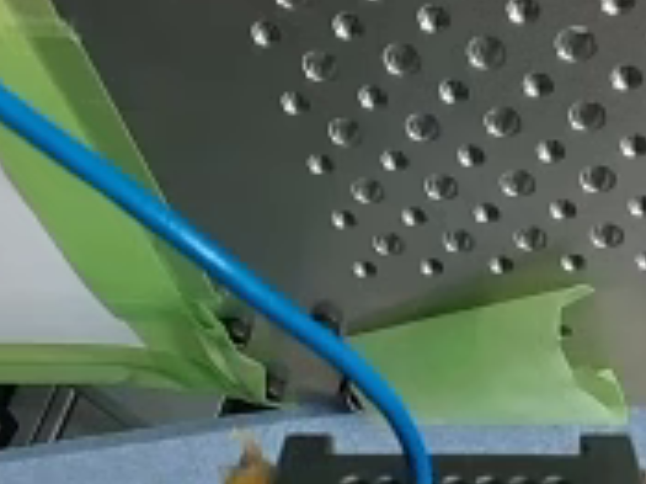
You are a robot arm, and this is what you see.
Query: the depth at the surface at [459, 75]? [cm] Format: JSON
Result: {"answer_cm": 25.9}
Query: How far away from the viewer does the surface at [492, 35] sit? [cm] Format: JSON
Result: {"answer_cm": 24.8}
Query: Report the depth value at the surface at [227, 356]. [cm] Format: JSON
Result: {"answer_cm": 36.4}
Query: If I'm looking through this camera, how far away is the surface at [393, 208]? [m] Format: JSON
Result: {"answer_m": 0.297}
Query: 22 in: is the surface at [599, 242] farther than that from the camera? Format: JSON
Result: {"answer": false}
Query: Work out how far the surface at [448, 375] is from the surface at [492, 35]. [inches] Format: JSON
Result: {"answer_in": 4.7}
